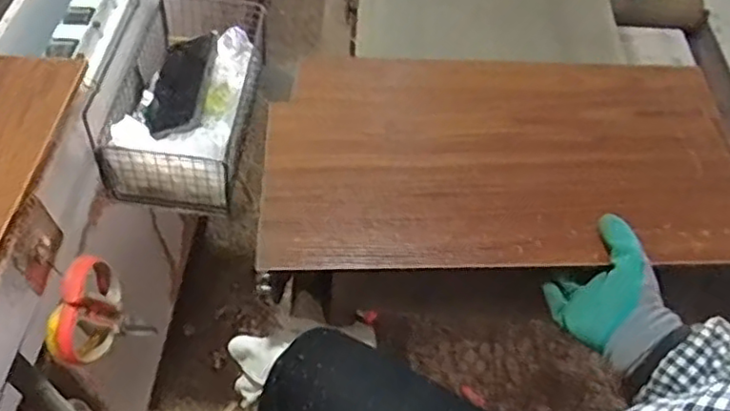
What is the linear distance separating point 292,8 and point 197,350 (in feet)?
3.322

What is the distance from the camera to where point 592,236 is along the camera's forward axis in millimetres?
611

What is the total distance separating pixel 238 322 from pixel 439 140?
85.5cm

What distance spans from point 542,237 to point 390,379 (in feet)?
0.646

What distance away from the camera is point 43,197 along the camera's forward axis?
514mm

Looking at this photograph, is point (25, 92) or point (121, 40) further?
point (121, 40)

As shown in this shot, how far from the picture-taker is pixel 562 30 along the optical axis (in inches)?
34.62

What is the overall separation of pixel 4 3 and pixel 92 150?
0.173 m

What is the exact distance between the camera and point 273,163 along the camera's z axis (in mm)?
667

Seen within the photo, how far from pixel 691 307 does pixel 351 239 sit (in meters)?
0.410

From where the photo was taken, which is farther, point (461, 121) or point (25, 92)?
point (461, 121)

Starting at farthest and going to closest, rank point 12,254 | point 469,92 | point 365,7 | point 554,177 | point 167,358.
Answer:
point 167,358
point 365,7
point 469,92
point 554,177
point 12,254

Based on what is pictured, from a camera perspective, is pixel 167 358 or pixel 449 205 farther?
pixel 167 358

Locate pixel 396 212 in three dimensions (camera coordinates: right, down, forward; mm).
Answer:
(31, 7, 637)

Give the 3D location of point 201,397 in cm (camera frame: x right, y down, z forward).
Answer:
(-34.6, 40.4, 131.8)

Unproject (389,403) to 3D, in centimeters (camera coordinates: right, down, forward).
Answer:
(2.1, 17.7, 57.2)

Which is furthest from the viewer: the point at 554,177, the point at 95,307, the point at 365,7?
the point at 365,7

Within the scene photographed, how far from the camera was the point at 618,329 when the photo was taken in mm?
545

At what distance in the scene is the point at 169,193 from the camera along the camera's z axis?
644mm

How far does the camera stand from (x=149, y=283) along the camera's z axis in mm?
1174

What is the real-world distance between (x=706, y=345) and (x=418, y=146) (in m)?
0.329

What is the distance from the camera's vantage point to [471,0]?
92.9 centimetres

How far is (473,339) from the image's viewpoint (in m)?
1.387
